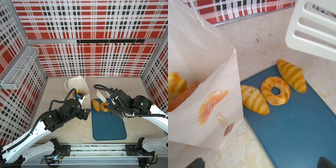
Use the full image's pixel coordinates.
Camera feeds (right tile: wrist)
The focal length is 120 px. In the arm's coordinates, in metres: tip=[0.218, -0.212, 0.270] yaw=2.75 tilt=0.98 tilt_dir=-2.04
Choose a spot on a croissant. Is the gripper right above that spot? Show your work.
Croissant: pixel (254, 100)
Where the gripper would land: (249, 167)
Offset right in the image ≈ 0.010 m
Offset up in the image ≈ 0.167 m
Image right, in the arm's axes = (cos(yaw), sin(yaw)) = (cos(2.75), sin(2.75)) = (-0.924, 0.382)
Image up, in the arm's axes = (-sin(yaw), cos(yaw)) = (-0.382, -0.924)
Move = offset right × image right + offset up × image up = 0.010 × (-0.924, 0.382) + 0.167 × (-0.382, -0.924) = (-0.073, -0.150) m
New position = tip + move = (0.218, -0.212) + (-0.073, -0.150) = (0.145, -0.362) m
Distance to move = √((-0.073)² + (-0.150)²) = 0.167 m
Lined up (within 0.02 m)? 0.167 ≥ 0.02, so no
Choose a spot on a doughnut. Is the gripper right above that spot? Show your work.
Doughnut: pixel (275, 93)
Where the gripper would land: (249, 167)
Offset right in the image ≈ 0.086 m
Offset up in the image ≈ 0.218 m
Image right, in the arm's axes = (cos(yaw), sin(yaw)) = (cos(2.75), sin(2.75)) = (-0.924, 0.382)
Image up, in the arm's axes = (-sin(yaw), cos(yaw)) = (-0.382, -0.924)
Move = offset right × image right + offset up × image up = 0.086 × (-0.924, 0.382) + 0.218 × (-0.382, -0.924) = (-0.163, -0.169) m
New position = tip + move = (0.218, -0.212) + (-0.163, -0.169) = (0.055, -0.381) m
Distance to move = √((-0.163)² + (-0.169)²) = 0.235 m
Lined up (within 0.02 m)? 0.235 ≥ 0.02, so no
